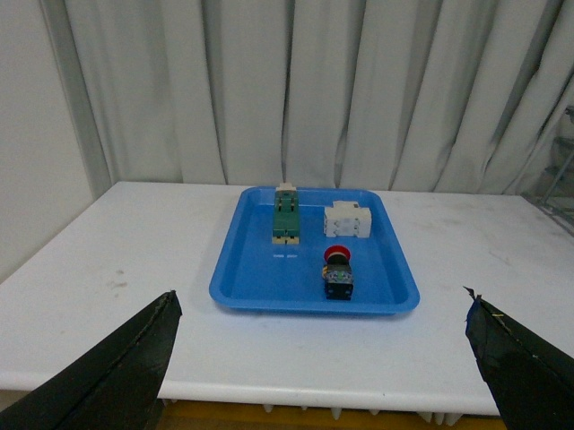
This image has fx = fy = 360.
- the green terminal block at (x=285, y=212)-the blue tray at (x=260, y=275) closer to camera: the blue tray
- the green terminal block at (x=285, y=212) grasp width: 4.2 centimetres
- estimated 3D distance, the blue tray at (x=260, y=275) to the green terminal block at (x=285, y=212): 13.6 centimetres
